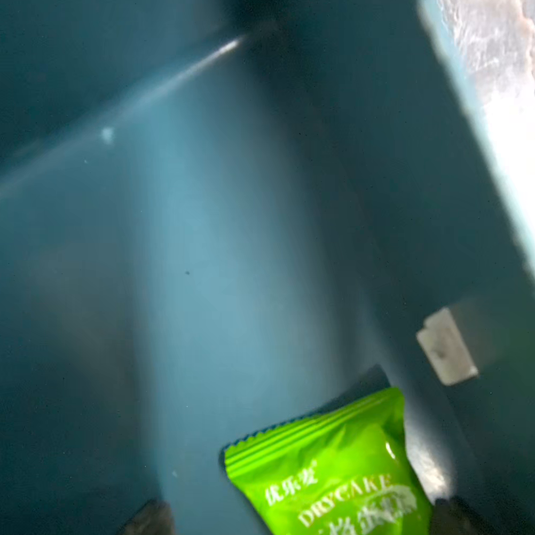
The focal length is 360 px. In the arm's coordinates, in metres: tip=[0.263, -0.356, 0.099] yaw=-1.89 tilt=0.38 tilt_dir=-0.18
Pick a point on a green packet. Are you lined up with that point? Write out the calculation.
Green packet: at (346, 502)
Going straight down, the gripper lands at: (303, 488)
Offset right in the image ≈ 0.013 m
Offset up in the image ≈ -0.004 m
Image right, in the arm's axes = (cos(yaw), sin(yaw)) = (cos(-1.89), sin(-1.89)) = (-0.314, -0.949)
Image up, in the arm's axes = (-sin(yaw), cos(yaw)) = (0.949, -0.314)
Move = offset right × image right + offset up × image up = 0.013 × (-0.314, -0.949) + (-0.004) × (0.949, -0.314) = (-0.008, -0.011) m
Goal = tip + move = (0.263, -0.356) + (-0.008, -0.011) = (0.255, -0.367) m
Distance to move = √((-0.008)² + (-0.011)²) = 0.014 m
Lined up (within 0.02 m)? 0.014 < 0.02, so yes
